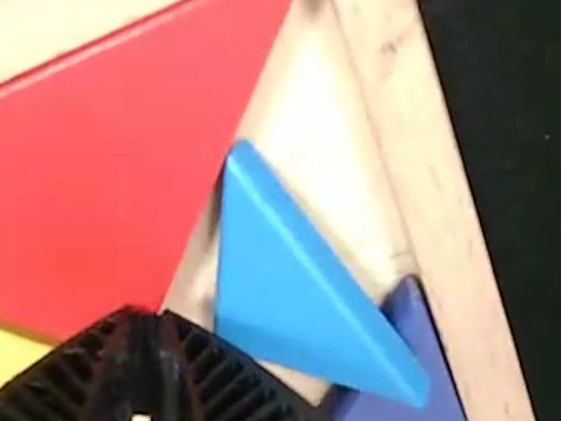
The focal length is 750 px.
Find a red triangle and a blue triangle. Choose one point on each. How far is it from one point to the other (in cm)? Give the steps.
Red triangle: pixel (37, 208), depth ≈ 13.0 cm
Blue triangle: pixel (294, 310), depth ≈ 13.1 cm
Gap across the image ≈ 4.8 cm
Depth gap = 13.1 - 13.0 = 0.1 cm
Distance = √(gap across the image² + depth gap²) = √(4.8² + 0.1²) = 4.8 cm
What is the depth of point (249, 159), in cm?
12.4
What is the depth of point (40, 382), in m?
0.11
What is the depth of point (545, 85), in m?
0.13
